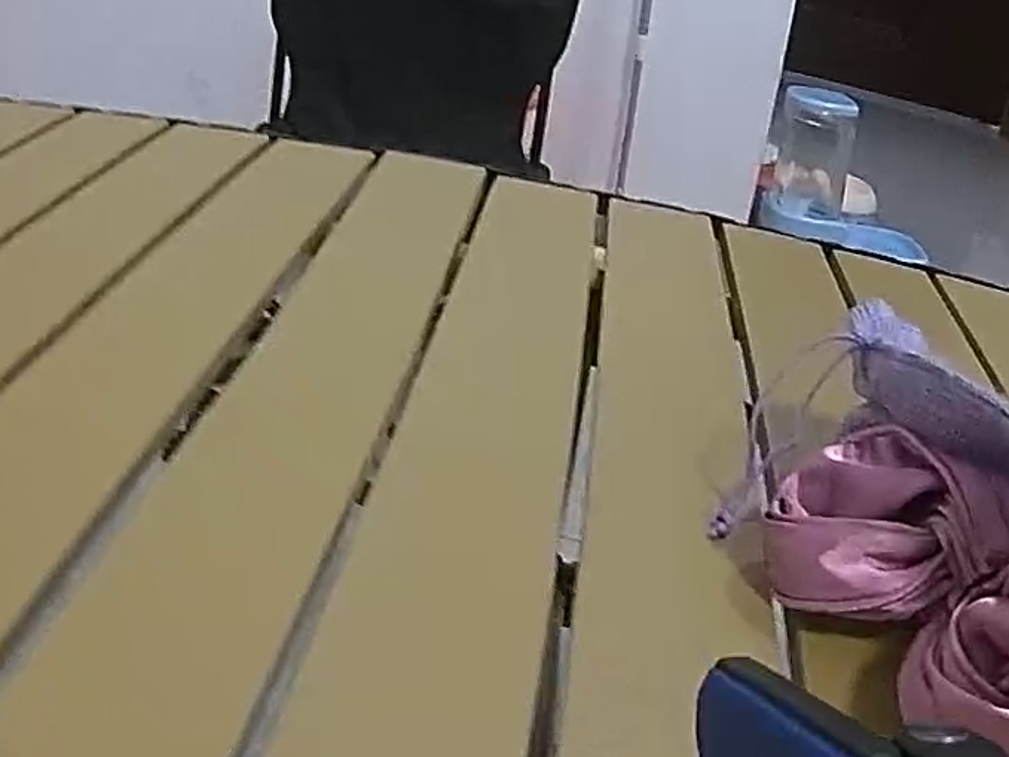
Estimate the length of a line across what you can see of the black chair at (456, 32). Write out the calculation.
Real size ≈ 35.3 cm
Opposite edges: (269, 10), (566, 46)
Size in the image = √((566 - 269)² + (46 - 10)²) = 299 px
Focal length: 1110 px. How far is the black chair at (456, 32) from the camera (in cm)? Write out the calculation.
Distance = focal length × real size / size in the image = 1110 × 35.3 / 299 = 131.0 cm
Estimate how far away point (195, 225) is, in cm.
48.1
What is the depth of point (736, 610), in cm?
27.8
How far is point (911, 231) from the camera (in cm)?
234.7
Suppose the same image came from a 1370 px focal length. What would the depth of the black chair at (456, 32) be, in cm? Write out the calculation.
Distance = focal length × real size / size in the image = 1370 × 35.3 / 299 = 161.7 cm
